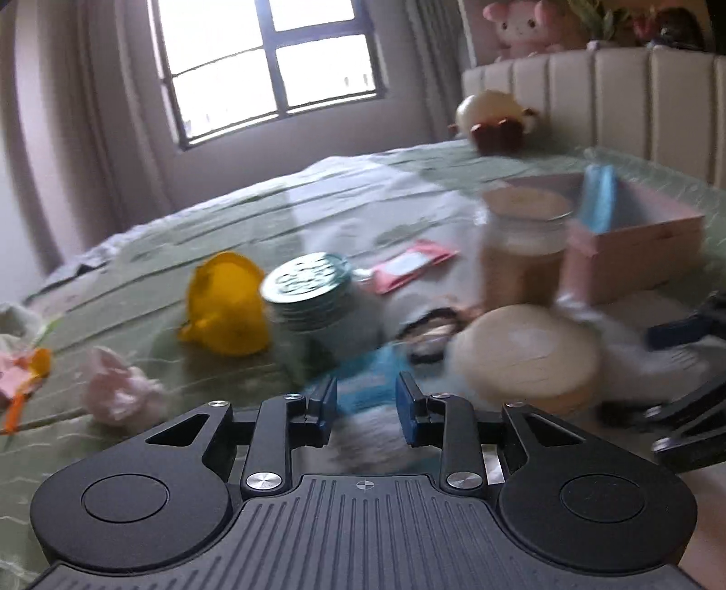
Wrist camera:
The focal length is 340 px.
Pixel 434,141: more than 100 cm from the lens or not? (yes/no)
Yes.

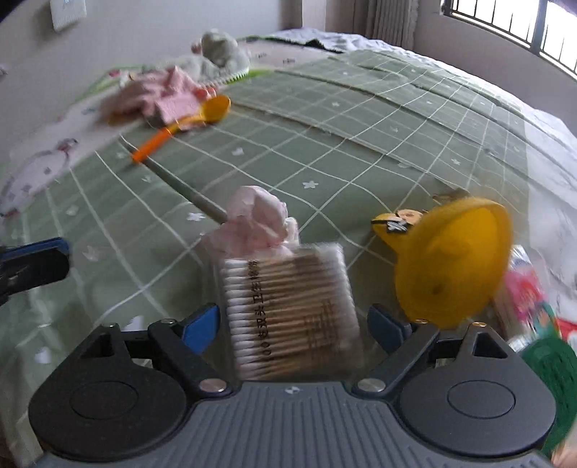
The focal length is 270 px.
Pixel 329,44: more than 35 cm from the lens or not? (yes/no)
Yes.

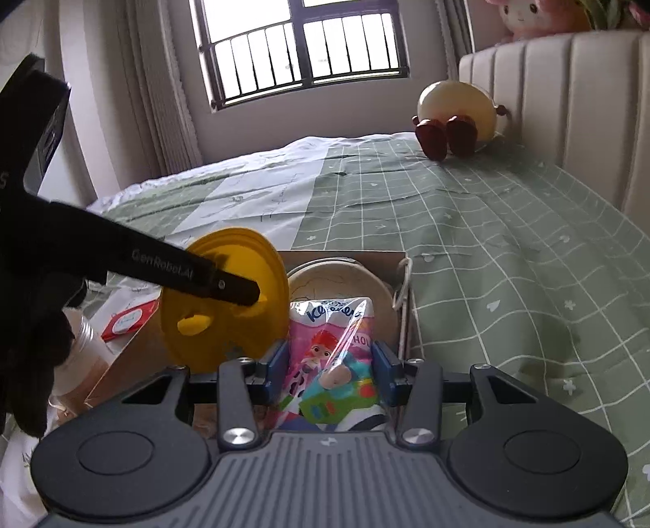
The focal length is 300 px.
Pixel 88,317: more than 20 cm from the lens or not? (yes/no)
Yes.

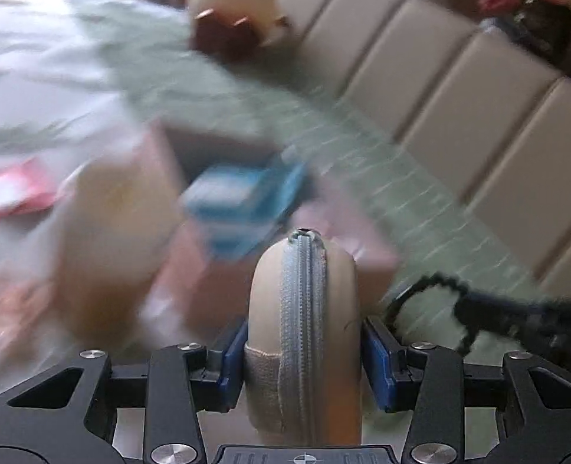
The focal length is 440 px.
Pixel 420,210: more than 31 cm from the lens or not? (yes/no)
Yes.

